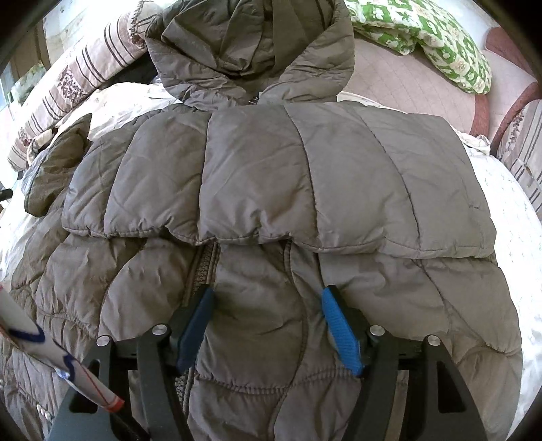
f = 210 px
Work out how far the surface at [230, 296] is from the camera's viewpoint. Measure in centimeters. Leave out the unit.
10.5

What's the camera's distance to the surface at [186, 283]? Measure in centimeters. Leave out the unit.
11.2

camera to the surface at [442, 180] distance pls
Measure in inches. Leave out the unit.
4.5

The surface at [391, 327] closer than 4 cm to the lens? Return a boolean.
false

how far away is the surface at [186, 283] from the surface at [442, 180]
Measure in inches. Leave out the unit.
7.7

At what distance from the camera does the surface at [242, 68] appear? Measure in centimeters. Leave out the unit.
22.4

